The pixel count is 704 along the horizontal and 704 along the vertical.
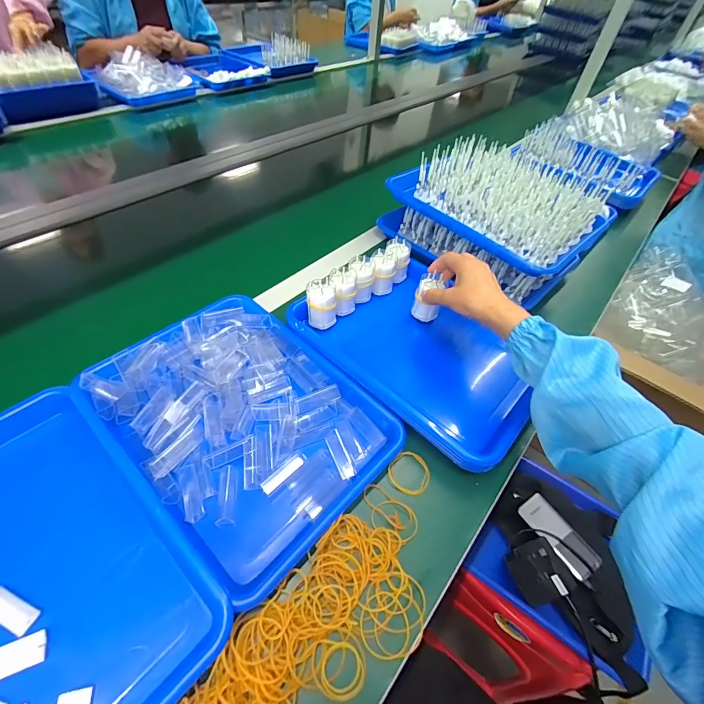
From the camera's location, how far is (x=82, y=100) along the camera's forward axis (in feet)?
3.313

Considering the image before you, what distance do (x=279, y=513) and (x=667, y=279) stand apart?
104.9 cm

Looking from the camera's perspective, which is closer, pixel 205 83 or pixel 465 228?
pixel 465 228

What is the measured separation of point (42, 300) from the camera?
4.769 ft

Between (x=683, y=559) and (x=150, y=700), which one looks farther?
(x=150, y=700)

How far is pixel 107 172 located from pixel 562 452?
1.852 m

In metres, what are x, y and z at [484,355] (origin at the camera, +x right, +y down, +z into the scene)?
(0.201, 0.006, 0.550)

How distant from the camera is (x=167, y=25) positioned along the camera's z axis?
1.299 m

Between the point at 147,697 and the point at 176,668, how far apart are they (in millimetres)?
24

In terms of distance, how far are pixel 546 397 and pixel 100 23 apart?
1809 millimetres

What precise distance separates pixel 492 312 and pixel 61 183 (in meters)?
1.999

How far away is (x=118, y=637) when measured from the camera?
0.298 m

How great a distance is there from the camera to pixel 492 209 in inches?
23.62

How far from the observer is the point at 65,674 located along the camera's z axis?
28.1 cm

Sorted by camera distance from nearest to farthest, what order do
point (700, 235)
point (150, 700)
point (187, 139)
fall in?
point (150, 700), point (700, 235), point (187, 139)

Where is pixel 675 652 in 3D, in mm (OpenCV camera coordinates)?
(227, 211, 256)

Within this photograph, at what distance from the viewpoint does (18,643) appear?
0.285 metres

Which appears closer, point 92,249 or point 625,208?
point 625,208

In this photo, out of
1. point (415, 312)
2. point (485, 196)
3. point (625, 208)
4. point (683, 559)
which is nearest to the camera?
point (683, 559)

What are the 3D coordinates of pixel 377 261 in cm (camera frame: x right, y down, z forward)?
(3.7, -13.3, 53.7)

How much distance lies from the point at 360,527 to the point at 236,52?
179.4 cm

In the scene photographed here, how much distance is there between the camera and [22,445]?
1.294 feet

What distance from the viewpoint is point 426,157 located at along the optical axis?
24.62 inches
